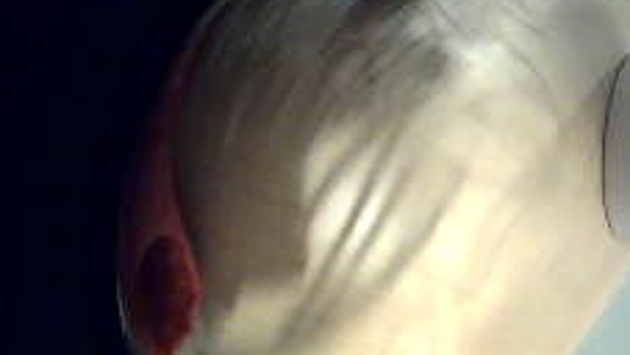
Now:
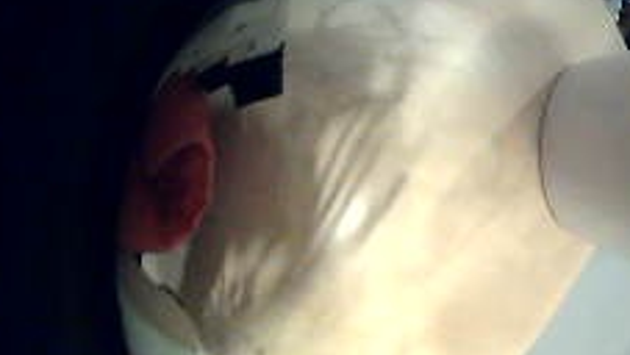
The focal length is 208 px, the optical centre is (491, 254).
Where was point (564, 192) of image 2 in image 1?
[629, 197]
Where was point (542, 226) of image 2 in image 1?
[594, 232]
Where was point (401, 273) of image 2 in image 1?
[443, 289]
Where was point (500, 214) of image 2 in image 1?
[557, 219]
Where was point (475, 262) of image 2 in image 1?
[526, 273]
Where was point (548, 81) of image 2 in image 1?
[611, 69]
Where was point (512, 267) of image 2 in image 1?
[560, 278]
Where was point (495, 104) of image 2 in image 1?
[560, 88]
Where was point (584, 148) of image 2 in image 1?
out of view
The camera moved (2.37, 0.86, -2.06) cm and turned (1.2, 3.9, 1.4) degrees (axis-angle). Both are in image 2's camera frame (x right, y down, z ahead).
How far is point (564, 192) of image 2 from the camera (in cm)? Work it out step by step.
In image 1: (629, 197)
Lens distortion: too large to triangulate
Estimated depth ≈ 13.3 cm
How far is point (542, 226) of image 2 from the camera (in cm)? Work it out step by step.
In image 1: (594, 232)
Lens distortion: too large to triangulate
Estimated depth ≈ 17.1 cm
